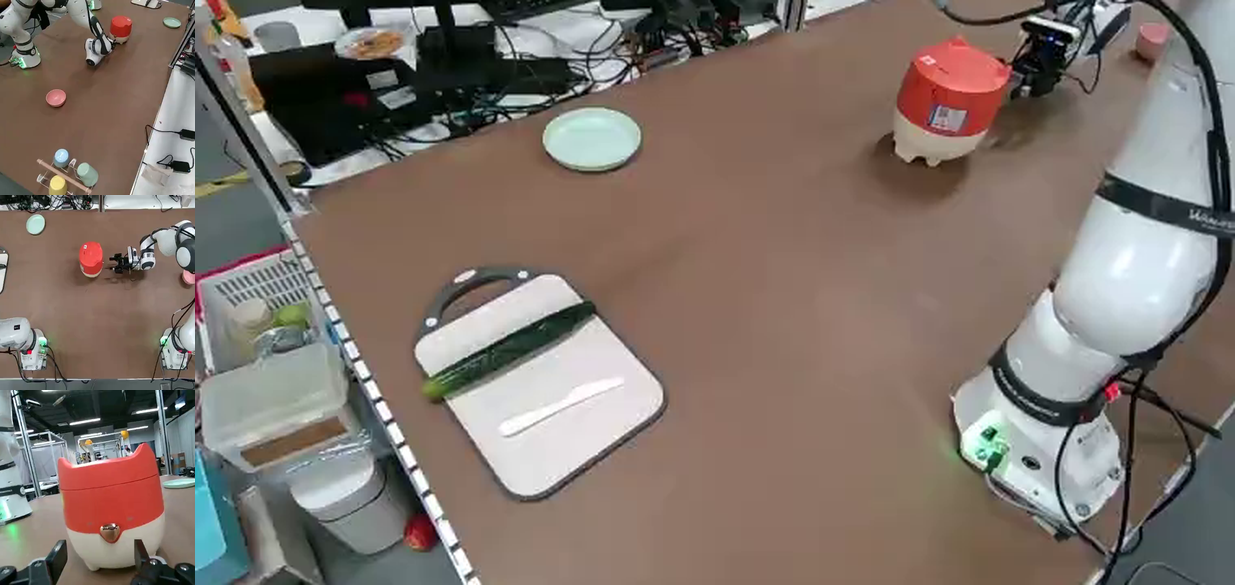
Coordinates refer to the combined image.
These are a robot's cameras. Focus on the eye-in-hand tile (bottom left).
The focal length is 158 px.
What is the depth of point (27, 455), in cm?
132.8
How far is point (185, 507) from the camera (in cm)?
50.9
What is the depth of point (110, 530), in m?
0.201
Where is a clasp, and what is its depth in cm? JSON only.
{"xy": [110, 532], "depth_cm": 20.2}
